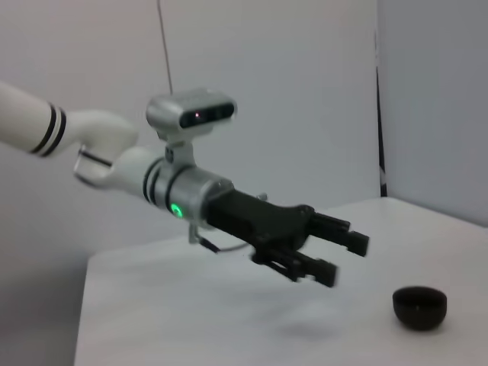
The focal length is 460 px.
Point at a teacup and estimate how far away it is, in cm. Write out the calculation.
Pixel: (419, 307)
Opposite edges: (420, 286), (420, 331)
Span in the image = 331 - 286 = 45 px
True span ≈ 4.5 cm
Depth = focal length * true span / span in the image = 460 * 4.5 / 45 = 46.0 cm
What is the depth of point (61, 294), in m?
0.792
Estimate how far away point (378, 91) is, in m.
0.923
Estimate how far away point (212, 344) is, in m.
0.478
